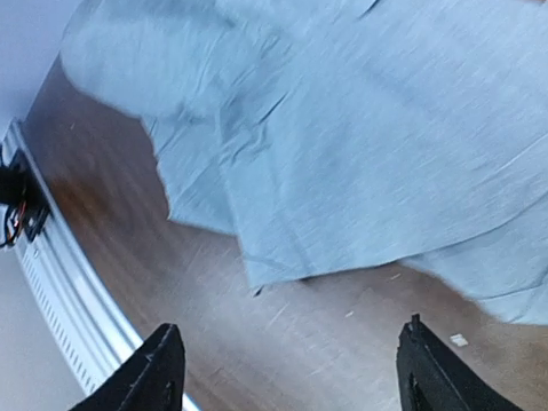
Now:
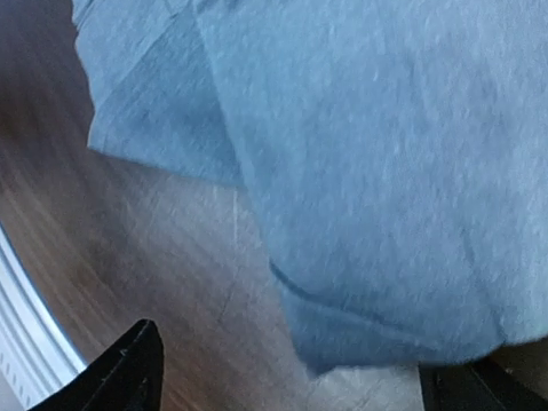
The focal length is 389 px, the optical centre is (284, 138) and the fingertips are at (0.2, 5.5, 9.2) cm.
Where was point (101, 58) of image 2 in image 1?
[172, 176]
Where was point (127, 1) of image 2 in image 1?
[187, 149]
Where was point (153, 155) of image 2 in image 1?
[200, 221]
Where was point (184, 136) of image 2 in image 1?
[214, 213]
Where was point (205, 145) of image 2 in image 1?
[223, 216]
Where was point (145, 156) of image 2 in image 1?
[197, 222]
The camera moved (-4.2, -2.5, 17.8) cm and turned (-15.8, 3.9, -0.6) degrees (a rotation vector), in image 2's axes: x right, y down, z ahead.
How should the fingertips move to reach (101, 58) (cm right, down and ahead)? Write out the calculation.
In image 1: (172, 176)
Lens distortion: too large to triangulate
Estimated depth ~ 17.3 cm
Right of the camera ~ -9.0 cm
Down from the camera ~ -3.9 cm
From the fingertips = (right, down, depth) - fingertips = (-9.0, -3.9, 17.3) - (0.2, 5.5, 9.2) = (-9.2, -9.4, 8.1) cm
Would closing now pinch that exact spot? no
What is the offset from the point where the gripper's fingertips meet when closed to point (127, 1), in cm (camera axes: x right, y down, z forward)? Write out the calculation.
In image 1: (187, 149)
Lens distortion: too large to triangulate
Estimated depth ~ 16.4 cm
Right of the camera ~ -7.3 cm
Down from the camera ~ -6.4 cm
From the fingertips = (right, down, depth) - fingertips = (-7.3, -6.4, 16.4) - (0.2, 5.5, 9.2) = (-7.5, -11.9, 7.2) cm
Would closing now pinch that exact spot? no
